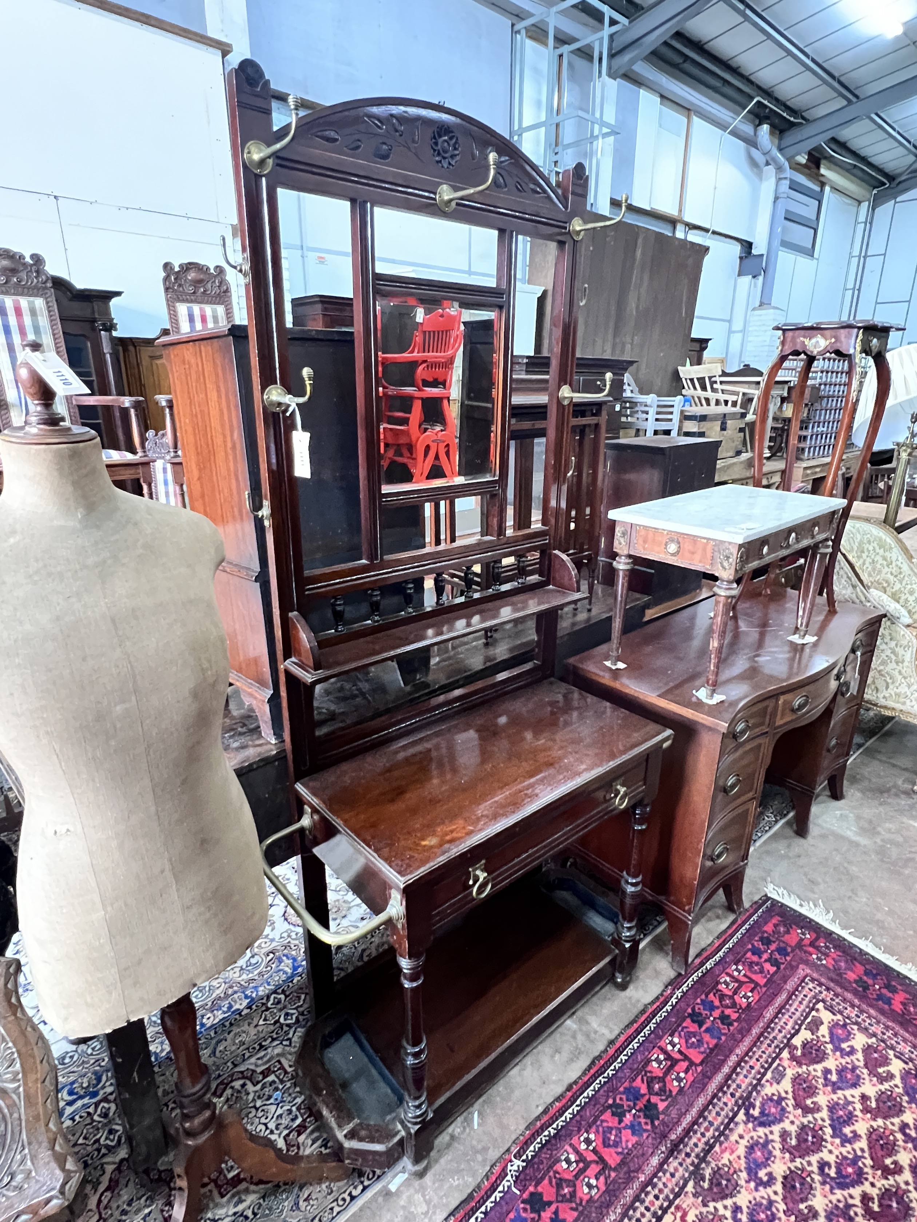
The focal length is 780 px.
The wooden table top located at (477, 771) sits 167cm from the camera.
